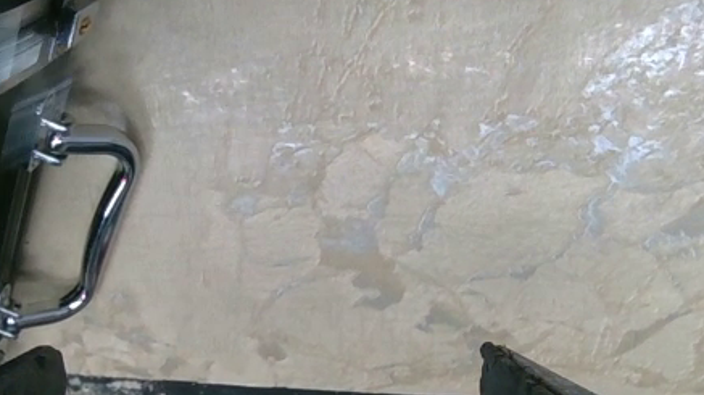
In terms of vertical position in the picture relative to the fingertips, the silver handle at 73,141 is further up.
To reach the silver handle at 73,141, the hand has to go left.
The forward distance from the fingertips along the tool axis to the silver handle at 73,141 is 11.7 centimetres.
